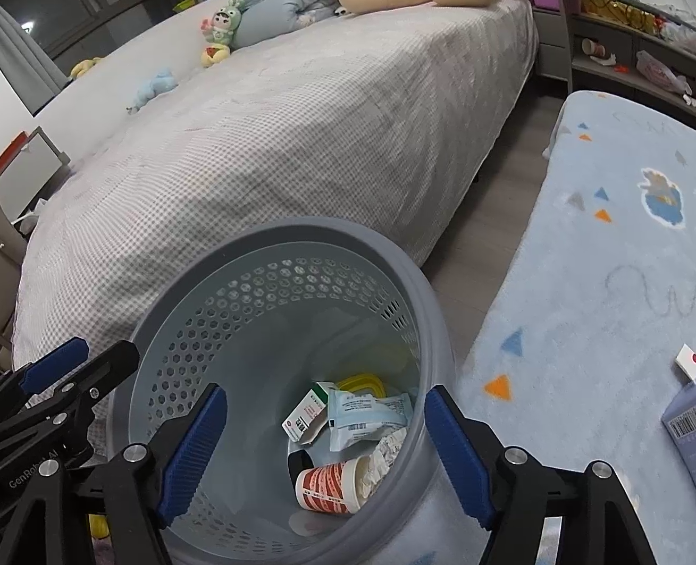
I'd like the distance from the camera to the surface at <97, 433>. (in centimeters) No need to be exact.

26 centimeters

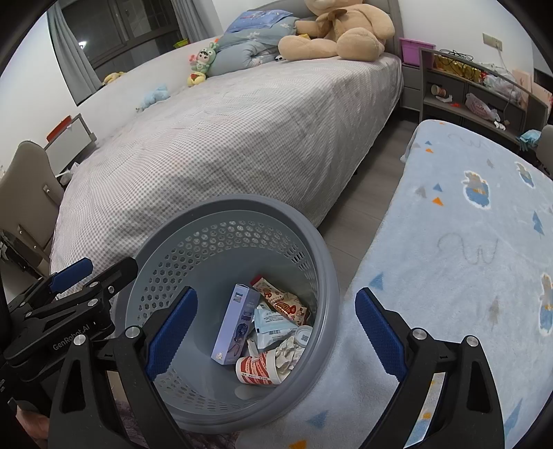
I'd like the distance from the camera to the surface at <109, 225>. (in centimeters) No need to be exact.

24 centimeters

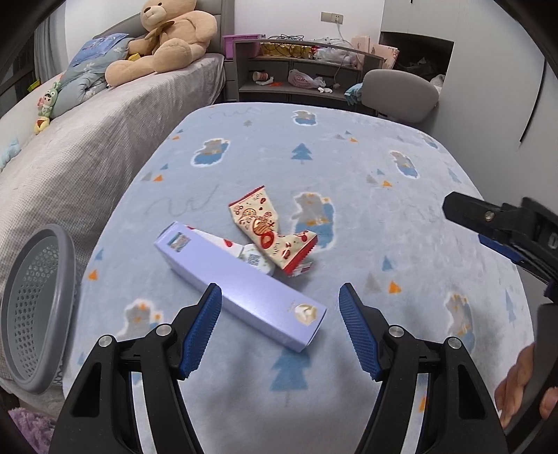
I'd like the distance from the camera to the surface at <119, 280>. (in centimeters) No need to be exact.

18 centimeters

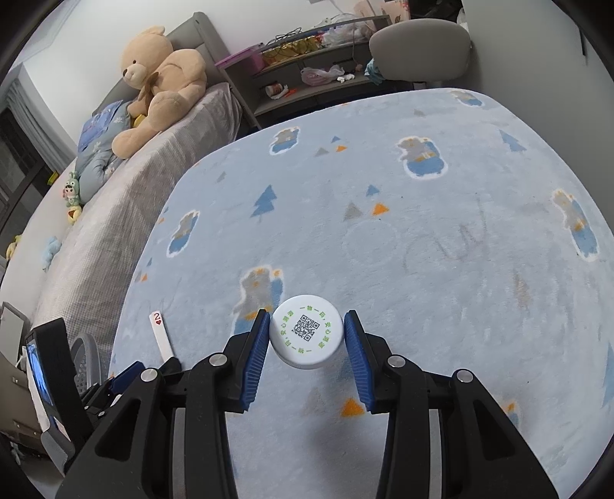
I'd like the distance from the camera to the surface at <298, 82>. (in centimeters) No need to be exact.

109 centimeters

